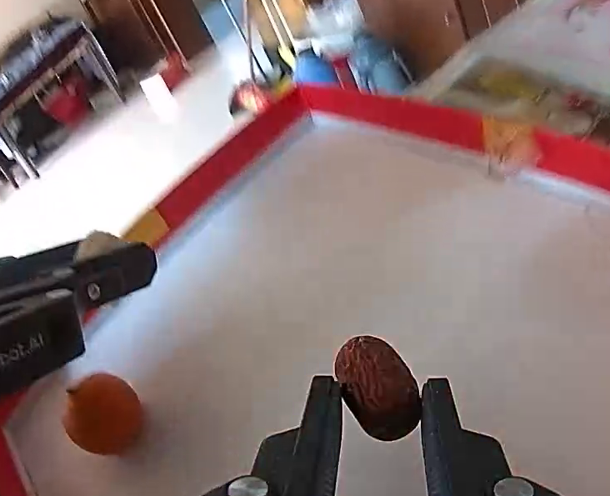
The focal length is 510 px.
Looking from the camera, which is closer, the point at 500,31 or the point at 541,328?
the point at 541,328

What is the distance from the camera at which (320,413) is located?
10.0cm

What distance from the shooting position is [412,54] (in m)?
1.565

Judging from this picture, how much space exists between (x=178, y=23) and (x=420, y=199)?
3520 millimetres

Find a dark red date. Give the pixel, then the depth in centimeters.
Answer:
[377,387], 11.5 centimeters

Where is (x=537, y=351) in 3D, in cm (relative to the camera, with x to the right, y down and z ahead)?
(7.6, 3.4, 15.4)

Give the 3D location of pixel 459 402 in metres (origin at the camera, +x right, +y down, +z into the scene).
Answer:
(0.048, 0.049, 0.153)

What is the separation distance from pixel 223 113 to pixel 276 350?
2350 millimetres

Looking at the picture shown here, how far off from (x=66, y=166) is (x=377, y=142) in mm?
3172

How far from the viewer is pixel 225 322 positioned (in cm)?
21.7

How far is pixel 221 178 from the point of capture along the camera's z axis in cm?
27.7

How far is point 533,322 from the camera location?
0.531ft

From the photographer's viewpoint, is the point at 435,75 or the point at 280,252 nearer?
the point at 280,252

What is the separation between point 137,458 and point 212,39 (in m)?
3.653

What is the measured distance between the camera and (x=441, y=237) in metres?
0.203

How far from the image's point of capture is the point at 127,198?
2204 millimetres

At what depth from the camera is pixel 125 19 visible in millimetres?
3491
